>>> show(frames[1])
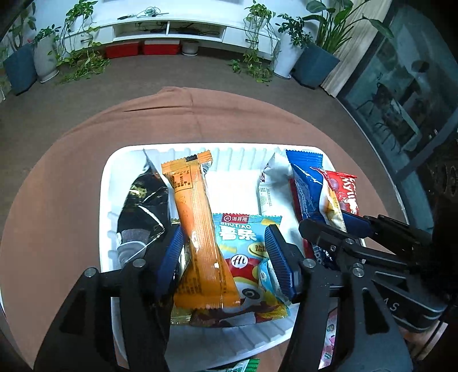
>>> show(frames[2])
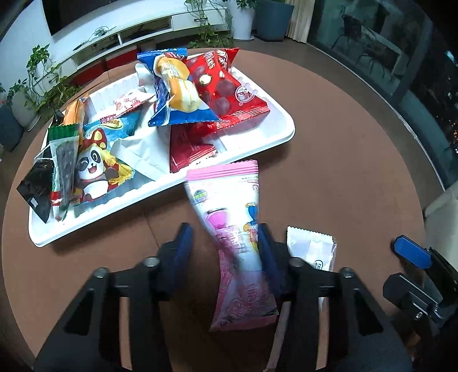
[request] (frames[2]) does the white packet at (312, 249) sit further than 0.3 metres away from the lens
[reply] No.
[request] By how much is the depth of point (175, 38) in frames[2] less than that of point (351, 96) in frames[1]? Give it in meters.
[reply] 0.65
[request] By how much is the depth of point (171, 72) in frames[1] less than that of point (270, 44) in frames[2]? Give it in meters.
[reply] 0.32
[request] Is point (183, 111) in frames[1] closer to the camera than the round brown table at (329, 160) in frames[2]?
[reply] No.
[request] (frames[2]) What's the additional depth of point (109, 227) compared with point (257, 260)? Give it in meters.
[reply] 0.05
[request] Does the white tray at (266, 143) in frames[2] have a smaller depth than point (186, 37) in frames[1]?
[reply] Yes.
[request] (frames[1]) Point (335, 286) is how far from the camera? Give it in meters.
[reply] 0.06
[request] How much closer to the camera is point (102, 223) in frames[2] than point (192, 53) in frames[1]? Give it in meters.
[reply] 1.33
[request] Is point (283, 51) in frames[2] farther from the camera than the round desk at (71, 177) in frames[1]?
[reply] Yes.
